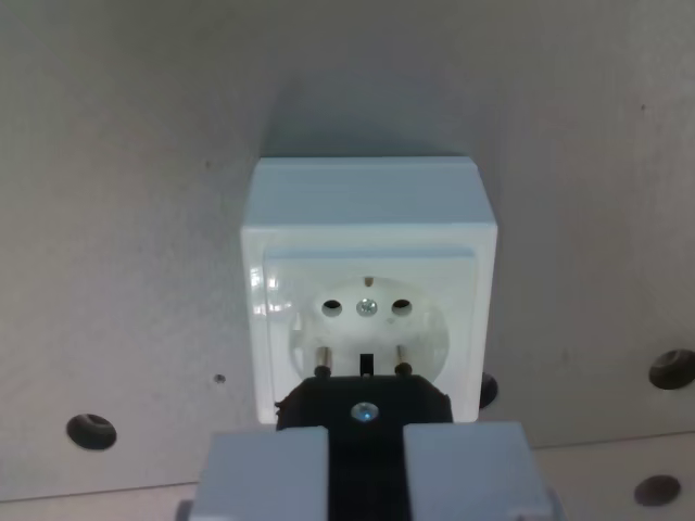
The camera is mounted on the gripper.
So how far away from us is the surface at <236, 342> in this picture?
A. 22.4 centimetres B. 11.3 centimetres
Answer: A.
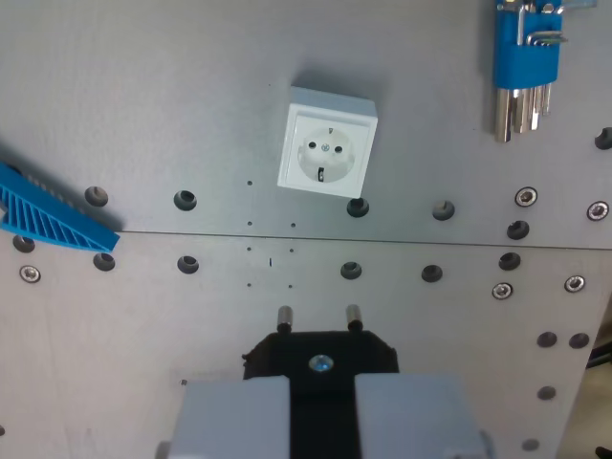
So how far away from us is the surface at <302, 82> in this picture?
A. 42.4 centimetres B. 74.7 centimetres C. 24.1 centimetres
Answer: A.
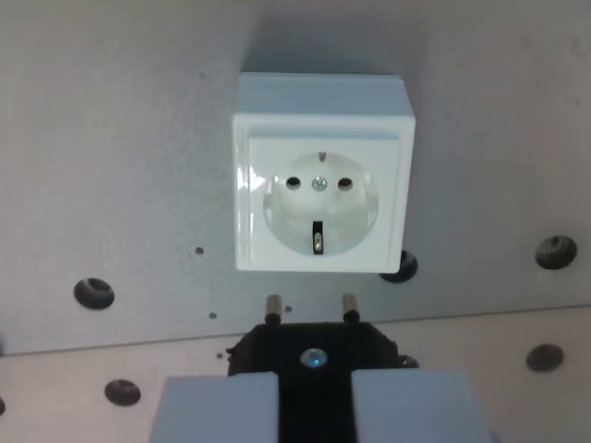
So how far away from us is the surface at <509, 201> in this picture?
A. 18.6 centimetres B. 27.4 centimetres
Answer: B.
